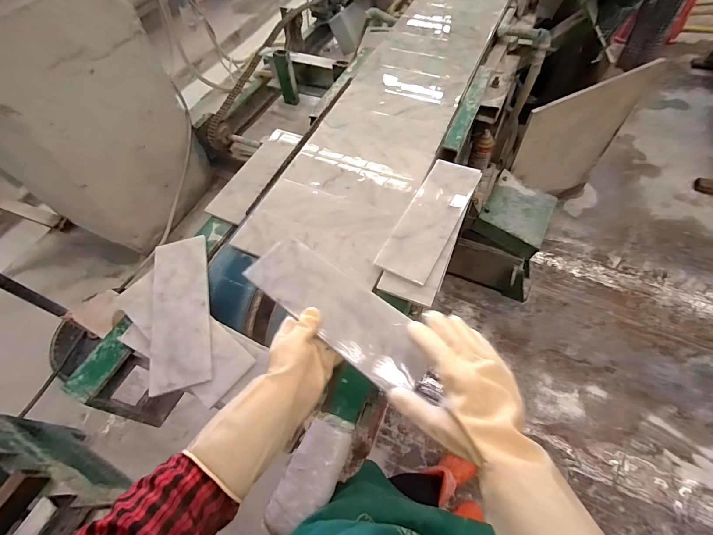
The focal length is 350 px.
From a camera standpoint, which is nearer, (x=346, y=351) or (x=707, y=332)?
(x=346, y=351)

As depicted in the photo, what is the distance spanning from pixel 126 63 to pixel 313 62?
65.5cm

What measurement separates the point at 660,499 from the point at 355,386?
1102 millimetres

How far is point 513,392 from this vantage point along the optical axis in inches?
14.43

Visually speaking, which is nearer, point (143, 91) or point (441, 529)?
point (441, 529)

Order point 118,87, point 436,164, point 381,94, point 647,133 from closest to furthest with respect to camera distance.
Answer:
point 436,164, point 381,94, point 118,87, point 647,133

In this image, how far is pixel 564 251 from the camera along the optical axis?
4.953ft

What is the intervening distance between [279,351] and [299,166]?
50.8cm

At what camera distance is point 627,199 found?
1681 millimetres

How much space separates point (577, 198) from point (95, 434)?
218.4 cm

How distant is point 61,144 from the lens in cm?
112.7

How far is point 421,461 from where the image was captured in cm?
113.1

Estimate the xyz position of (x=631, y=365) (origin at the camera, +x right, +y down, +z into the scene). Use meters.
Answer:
(0.956, 0.341, 1.212)

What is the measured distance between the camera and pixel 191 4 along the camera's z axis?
6.085 feet

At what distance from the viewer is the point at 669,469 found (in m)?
1.067

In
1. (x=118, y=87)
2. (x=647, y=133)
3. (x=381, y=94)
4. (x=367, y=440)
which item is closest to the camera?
(x=367, y=440)

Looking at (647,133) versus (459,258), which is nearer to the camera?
(459,258)

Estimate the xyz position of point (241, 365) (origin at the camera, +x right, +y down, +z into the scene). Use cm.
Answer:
(-19.0, 16.3, 57.0)

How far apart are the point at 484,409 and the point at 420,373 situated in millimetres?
112

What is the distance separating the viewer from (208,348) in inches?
22.89

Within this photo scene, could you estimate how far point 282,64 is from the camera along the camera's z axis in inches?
53.06

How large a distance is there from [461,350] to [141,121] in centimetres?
148.3

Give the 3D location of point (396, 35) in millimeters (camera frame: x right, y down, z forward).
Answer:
(125, -732, 1090)
